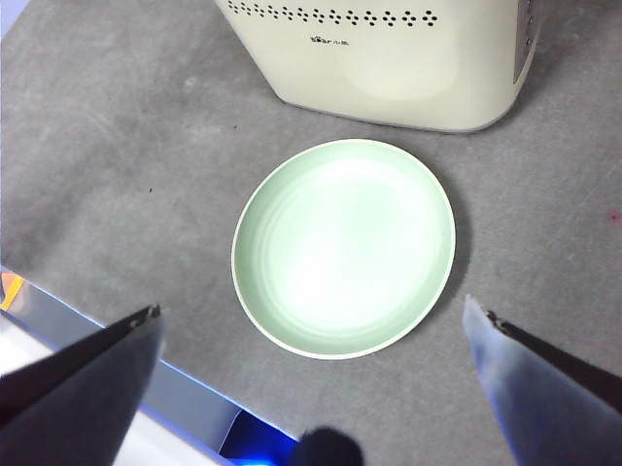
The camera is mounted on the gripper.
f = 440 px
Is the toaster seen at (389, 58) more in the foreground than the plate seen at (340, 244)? yes
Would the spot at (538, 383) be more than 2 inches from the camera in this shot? yes
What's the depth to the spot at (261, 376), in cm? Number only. 38.2
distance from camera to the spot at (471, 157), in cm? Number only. 39.1
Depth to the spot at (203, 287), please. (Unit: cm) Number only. 43.4
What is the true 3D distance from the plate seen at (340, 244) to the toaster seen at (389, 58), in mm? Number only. 161
